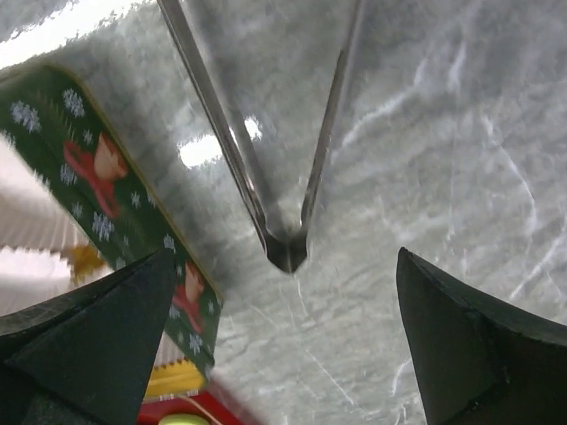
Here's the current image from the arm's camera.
Q1. Which of these two is further from the camera: pixel x=502, y=124, pixel x=387, y=276?
A1. pixel x=387, y=276

Q2. Check which of pixel x=505, y=344 and pixel x=209, y=102 is farther from the camera.
A2. pixel x=209, y=102

Q3. Is pixel x=497, y=301 less than 70 mm from the camera? Answer yes or no.
A3. no

Q4. Could you check which is nearer to the camera, pixel x=145, y=268 or pixel x=329, y=297?
A4. pixel x=145, y=268

Q5. Distance of pixel x=329, y=297 relative to pixel x=502, y=124? Roughly is fine.
A5. roughly 140 mm

